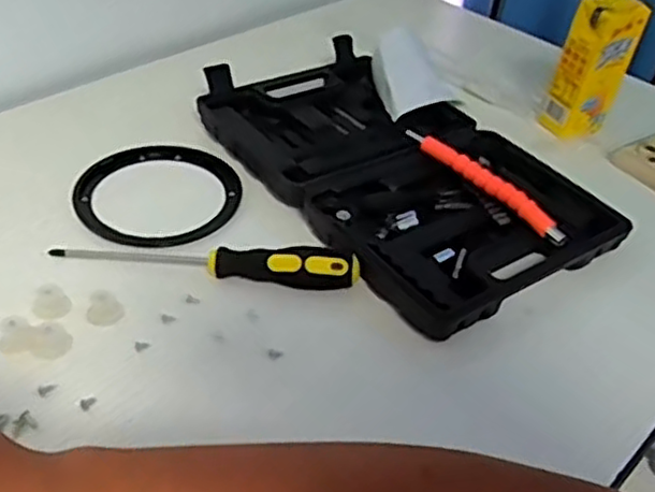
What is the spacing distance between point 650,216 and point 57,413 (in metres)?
0.544

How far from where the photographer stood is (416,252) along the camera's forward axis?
1.841 ft

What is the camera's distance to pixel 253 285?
540 mm

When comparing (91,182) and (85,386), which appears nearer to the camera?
(85,386)

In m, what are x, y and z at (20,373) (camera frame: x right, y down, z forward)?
(-0.191, 0.079, 0.465)

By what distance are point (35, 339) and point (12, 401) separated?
0.044 m

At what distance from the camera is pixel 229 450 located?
30.3 cm

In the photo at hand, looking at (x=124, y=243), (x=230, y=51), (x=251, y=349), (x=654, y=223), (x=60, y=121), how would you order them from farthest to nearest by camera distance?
(x=230, y=51), (x=60, y=121), (x=654, y=223), (x=124, y=243), (x=251, y=349)

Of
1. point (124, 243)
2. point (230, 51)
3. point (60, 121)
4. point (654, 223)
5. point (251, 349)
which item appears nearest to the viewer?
point (251, 349)

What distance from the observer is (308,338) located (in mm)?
505

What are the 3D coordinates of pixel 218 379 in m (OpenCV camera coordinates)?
(-0.070, 0.086, 0.478)

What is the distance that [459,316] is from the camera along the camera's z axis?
0.506 meters

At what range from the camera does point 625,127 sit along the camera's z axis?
964 millimetres

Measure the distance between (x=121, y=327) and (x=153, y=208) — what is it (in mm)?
138

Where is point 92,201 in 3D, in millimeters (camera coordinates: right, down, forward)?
(-193, -37, 612)

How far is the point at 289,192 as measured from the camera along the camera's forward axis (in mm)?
602

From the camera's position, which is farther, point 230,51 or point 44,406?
point 230,51

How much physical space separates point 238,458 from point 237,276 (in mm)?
253

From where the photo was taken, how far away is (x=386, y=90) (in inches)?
29.58

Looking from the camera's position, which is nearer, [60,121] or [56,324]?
[56,324]

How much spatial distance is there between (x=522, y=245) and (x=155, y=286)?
0.282 m

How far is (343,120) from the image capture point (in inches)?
28.31
